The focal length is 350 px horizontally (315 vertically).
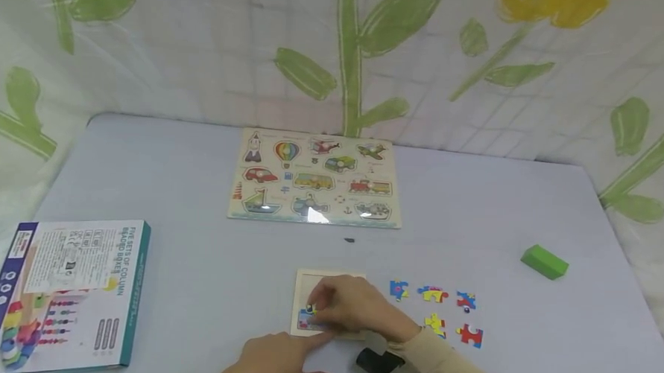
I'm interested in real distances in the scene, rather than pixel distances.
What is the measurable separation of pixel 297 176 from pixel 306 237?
5.27 inches

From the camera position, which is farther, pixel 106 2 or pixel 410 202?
pixel 410 202

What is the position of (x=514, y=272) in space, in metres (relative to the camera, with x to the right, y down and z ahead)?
(0.308, 0.162, 0.592)

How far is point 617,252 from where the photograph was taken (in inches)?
24.99

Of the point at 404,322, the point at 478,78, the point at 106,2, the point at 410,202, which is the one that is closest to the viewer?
the point at 404,322

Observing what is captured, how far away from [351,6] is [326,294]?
0.440 meters

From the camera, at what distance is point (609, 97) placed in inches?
24.17

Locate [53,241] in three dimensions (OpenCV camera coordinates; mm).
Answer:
(-383, 84, 471)

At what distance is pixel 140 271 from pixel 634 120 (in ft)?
2.823

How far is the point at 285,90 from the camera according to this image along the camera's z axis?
0.611 m

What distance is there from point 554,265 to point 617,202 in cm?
22.9

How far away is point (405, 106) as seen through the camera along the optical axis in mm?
634

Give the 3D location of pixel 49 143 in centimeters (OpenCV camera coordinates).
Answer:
(-44.7, -7.5, 55.8)

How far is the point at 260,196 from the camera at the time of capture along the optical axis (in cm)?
60.1

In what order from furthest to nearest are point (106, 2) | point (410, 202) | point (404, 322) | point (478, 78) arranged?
point (410, 202) → point (478, 78) → point (106, 2) → point (404, 322)

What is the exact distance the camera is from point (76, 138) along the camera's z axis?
24.41 inches

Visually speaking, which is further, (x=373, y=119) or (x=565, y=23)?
(x=373, y=119)

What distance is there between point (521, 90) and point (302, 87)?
1.176 ft

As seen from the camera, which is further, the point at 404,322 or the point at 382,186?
the point at 382,186

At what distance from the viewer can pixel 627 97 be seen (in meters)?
0.619

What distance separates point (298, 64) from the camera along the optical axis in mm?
560

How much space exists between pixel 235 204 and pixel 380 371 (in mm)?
356

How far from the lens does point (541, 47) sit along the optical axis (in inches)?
21.06
